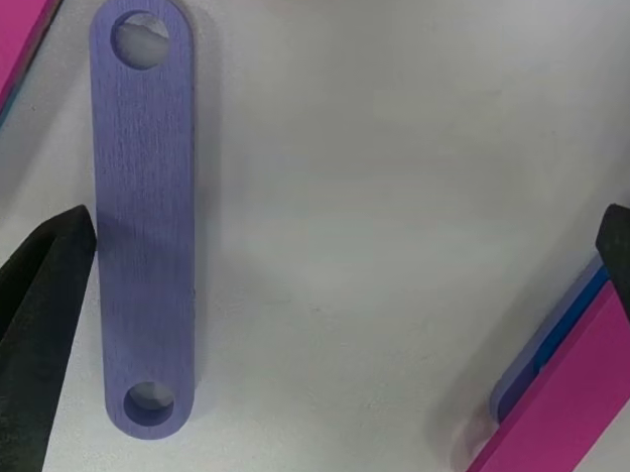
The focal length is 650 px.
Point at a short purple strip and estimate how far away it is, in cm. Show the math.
Pixel: (145, 218)
Endpoints: (95, 214), (194, 214)
Size in pixels = 194 − 95 = 99 px
Physical size ≈ 1.9 cm
Depth = focal length × physical size ÷ size in pixels = 650 × 1.9 ÷ 99 = 12.5 cm
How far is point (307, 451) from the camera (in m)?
0.149
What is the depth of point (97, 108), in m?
0.120
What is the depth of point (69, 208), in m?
0.128
